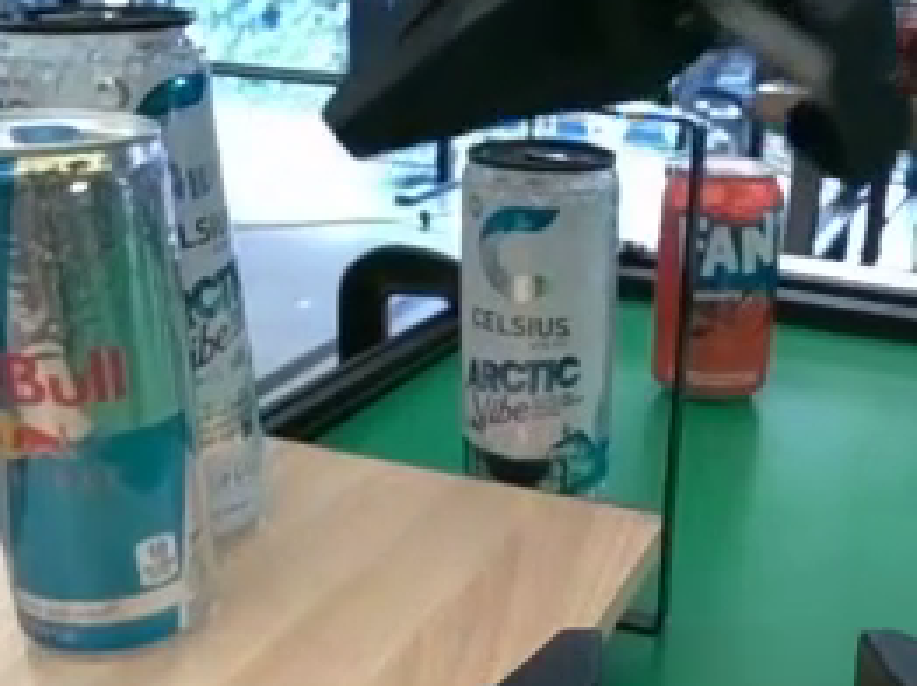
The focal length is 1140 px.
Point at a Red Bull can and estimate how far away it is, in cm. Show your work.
Location: (71, 372)
Endpoints: (34, 111), (143, 642)
Size in pixels = √((143 - 34)² + (642 - 111)²) = 542 px
True size ≈ 14.2 cm
Depth = focal length · true size / size in pixels = 1140 · 14.2 / 542 = 29.9 cm
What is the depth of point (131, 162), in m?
0.273
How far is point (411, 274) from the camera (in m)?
0.736
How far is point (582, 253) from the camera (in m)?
0.407
